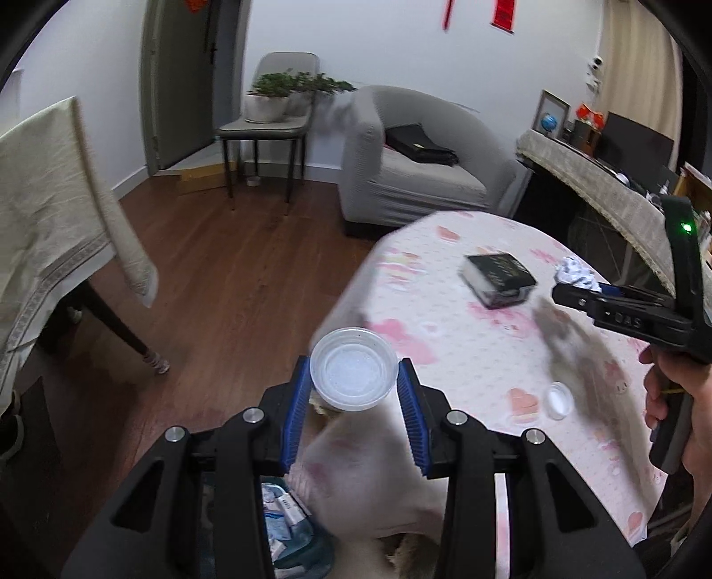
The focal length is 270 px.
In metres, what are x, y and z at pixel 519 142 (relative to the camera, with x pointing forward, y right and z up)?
(1.259, 1.024, 0.938)

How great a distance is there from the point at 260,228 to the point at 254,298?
0.43 metres

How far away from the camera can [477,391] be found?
0.17 metres

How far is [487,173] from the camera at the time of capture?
98.9 centimetres

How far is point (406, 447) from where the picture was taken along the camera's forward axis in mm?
139

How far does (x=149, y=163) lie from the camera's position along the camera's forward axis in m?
1.49

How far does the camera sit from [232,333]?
763 millimetres

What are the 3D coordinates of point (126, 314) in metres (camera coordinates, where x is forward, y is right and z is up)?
(0.721, -0.807, -0.069)

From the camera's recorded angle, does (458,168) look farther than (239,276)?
Yes

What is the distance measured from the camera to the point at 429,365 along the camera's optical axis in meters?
0.18

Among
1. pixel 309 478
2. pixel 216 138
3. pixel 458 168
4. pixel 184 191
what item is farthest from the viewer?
pixel 216 138

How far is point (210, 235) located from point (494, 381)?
121.3 centimetres

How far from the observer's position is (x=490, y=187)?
0.98 metres

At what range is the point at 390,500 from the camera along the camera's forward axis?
140 millimetres

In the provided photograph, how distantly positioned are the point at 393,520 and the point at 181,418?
0.64 m

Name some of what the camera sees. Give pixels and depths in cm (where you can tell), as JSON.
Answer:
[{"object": "counter", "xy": [490, 339], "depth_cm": 20.4}, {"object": "small clear plastic cup", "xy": [353, 368]}, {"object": "small white lid", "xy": [560, 400], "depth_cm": 16.6}, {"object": "wooden floor", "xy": [232, 276], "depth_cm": 92.7}, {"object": "bin", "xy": [289, 526], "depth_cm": 40.0}]

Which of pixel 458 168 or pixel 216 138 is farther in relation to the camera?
pixel 216 138

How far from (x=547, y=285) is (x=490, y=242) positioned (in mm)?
95
